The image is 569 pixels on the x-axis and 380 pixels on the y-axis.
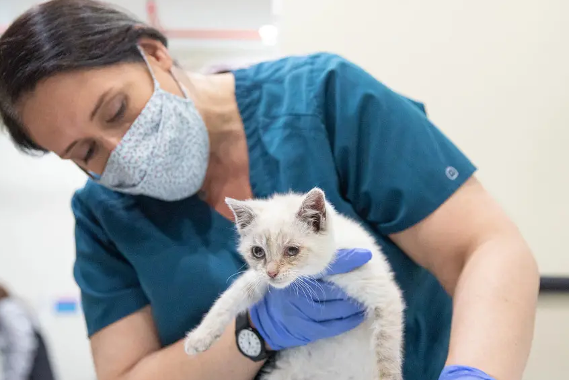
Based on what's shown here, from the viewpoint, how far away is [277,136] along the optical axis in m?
1.18

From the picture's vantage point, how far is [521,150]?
1.87m

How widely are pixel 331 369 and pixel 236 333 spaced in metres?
0.18

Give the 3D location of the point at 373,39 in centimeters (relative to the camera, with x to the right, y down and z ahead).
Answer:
(28, -47, 192)

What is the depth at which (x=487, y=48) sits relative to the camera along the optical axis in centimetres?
183

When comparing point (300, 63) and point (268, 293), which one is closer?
point (268, 293)

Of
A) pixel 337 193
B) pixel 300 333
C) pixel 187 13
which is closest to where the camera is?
pixel 300 333

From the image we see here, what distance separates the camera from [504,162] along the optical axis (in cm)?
186

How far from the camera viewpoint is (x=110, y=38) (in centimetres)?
114

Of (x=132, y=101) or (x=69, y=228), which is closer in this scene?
(x=132, y=101)

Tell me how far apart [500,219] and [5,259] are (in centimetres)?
584

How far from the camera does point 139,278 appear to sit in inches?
49.2

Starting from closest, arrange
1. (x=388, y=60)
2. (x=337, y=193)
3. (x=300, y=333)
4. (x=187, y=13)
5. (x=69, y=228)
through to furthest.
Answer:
(x=300, y=333)
(x=337, y=193)
(x=388, y=60)
(x=187, y=13)
(x=69, y=228)

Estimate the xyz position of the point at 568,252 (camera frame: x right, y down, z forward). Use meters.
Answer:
(0.90, 0.20, 1.88)

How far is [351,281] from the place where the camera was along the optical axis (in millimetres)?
945

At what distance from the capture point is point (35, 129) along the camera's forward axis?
117 cm

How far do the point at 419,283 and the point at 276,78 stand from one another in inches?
20.0

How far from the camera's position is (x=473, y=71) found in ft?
6.08

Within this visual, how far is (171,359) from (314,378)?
30 cm

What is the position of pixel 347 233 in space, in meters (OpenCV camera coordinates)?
(0.10, 0.07, 1.00)

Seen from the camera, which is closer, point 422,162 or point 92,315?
point 422,162

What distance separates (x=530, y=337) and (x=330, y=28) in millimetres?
1288

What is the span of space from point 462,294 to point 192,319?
1.69ft
